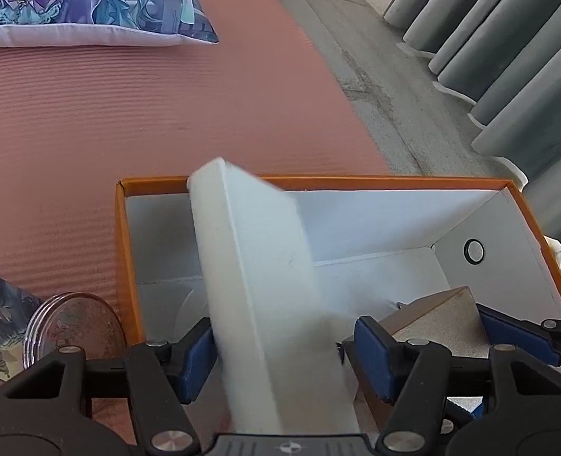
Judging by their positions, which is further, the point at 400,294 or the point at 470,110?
the point at 470,110

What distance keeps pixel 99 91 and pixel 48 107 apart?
52 mm

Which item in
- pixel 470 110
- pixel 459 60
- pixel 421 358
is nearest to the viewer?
pixel 421 358

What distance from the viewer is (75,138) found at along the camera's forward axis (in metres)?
0.293

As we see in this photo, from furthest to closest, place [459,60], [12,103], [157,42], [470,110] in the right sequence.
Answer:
[470,110], [459,60], [157,42], [12,103]

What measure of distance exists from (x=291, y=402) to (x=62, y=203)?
23.3 centimetres

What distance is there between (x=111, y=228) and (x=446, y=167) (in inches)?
16.10

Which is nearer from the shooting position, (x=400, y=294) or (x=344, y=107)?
(x=400, y=294)

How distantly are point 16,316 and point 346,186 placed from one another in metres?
0.206

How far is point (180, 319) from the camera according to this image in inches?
9.51

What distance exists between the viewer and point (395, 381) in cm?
9.6

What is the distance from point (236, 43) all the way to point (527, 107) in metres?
0.390

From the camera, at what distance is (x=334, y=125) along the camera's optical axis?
0.424 metres

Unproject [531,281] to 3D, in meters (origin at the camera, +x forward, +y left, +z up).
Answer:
(0.273, -0.204, -0.043)

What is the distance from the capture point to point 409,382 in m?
0.078

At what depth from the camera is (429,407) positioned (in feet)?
0.220

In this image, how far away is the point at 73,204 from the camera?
265 mm

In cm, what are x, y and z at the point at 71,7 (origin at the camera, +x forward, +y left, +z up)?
(27.4, 18.6, 19.5)

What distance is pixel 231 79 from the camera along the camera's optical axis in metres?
0.401

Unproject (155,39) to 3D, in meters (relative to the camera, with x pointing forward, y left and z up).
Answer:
(0.334, 0.120, 0.180)

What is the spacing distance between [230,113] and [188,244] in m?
0.199

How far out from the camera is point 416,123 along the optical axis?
1.679 ft

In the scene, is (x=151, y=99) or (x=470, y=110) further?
(x=470, y=110)
